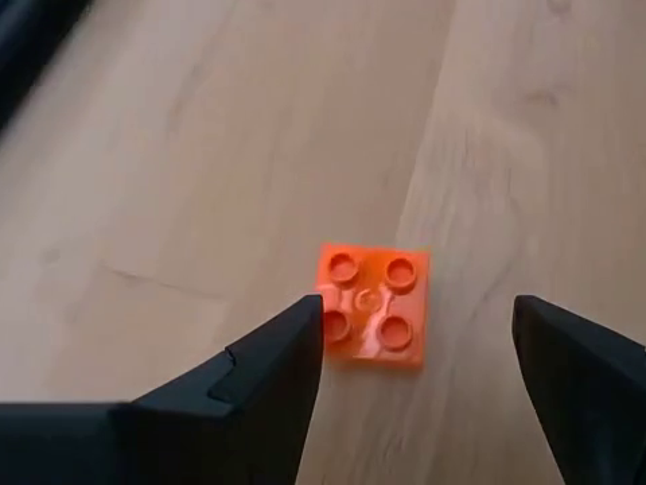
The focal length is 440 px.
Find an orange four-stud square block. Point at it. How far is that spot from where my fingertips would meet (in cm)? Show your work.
Where the fingertips would meet: at (418, 323), depth ≈ 11.0 cm
Orange four-stud square block: at (372, 278), depth ≈ 12.3 cm
Ahead = object depth - fingertip depth = 12.3 - 11.0 = 1.3 cm
Right of the fingertips ≈ -1.2 cm
Down from the fingertips ≈ -1.0 cm
Straight-line distance = √(ahead² + right² + down²) = √(1.3² + (-1.2)² + (-1.0)²) = 2.0 cm
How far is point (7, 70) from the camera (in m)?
0.166
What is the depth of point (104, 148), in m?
0.164
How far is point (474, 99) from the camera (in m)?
0.167
